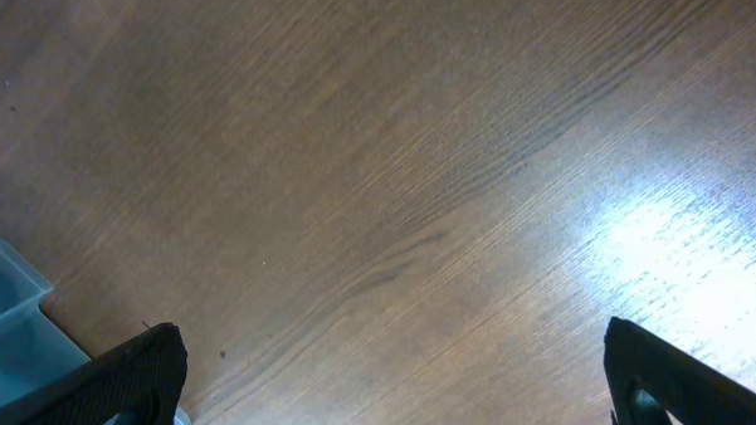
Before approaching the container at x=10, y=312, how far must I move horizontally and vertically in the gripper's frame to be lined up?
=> Move the gripper 30 cm to the left and 15 cm down.
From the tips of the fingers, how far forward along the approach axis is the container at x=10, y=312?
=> Roughly 19 cm.
